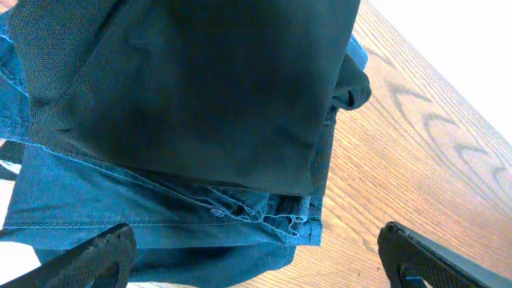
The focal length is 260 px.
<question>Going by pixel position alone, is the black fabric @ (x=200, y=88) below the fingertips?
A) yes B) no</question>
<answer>B)</answer>
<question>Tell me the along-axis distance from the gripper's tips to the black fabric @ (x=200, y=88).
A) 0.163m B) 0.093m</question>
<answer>B)</answer>
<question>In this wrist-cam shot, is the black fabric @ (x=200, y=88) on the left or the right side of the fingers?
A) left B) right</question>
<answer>A)</answer>
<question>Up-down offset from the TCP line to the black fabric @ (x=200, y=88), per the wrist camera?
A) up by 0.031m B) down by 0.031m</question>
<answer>A)</answer>
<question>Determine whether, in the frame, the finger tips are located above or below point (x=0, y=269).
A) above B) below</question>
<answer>A)</answer>
